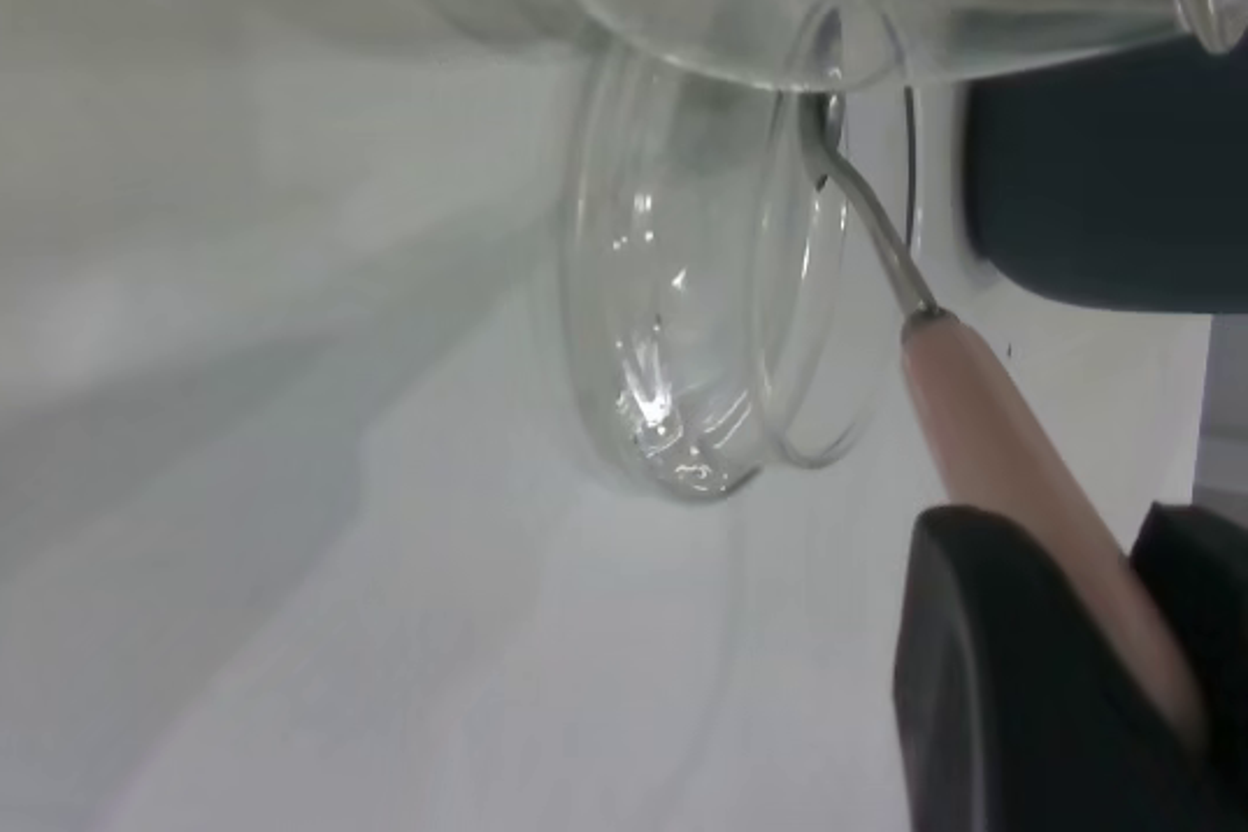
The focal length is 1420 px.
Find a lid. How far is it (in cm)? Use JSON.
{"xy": [733, 326], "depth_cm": 25.6}
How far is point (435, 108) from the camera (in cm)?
17.4
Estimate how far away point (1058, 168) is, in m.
0.33
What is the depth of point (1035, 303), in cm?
44.2
